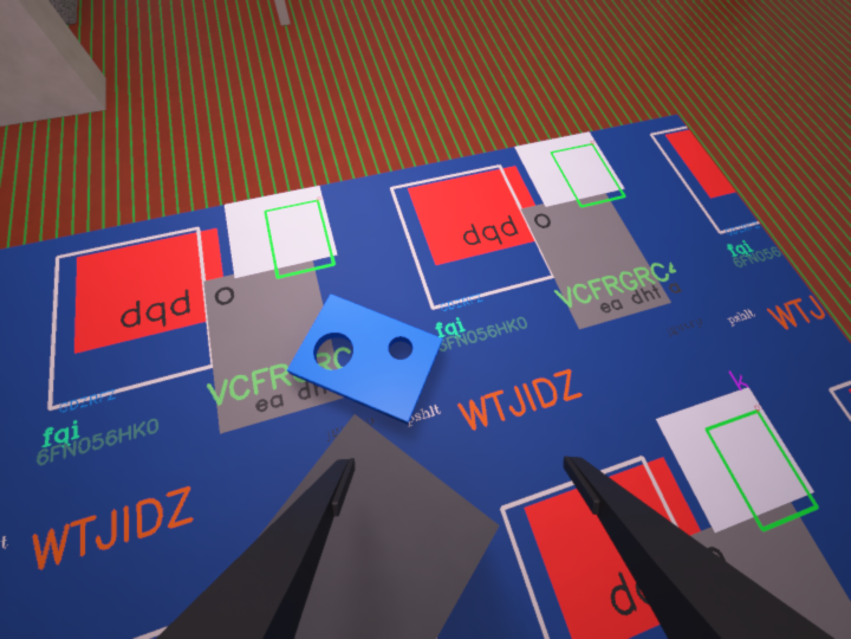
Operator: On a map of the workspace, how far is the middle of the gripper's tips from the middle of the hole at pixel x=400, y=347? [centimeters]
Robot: 7.6 cm
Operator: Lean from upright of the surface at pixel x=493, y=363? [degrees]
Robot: 90°
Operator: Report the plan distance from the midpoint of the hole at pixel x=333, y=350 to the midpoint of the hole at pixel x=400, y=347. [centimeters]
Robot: 4.2 cm
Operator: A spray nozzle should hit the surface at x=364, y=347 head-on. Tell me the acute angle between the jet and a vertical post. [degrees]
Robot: 0°
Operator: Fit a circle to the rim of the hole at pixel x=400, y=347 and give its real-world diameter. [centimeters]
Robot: 1.6 cm
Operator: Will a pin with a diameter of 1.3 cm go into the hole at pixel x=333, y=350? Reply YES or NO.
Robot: YES
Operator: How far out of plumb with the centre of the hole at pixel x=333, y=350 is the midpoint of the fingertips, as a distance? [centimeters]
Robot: 9.6 cm
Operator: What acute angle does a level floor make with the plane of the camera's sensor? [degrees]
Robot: 23°
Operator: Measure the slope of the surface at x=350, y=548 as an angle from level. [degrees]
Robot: 0°
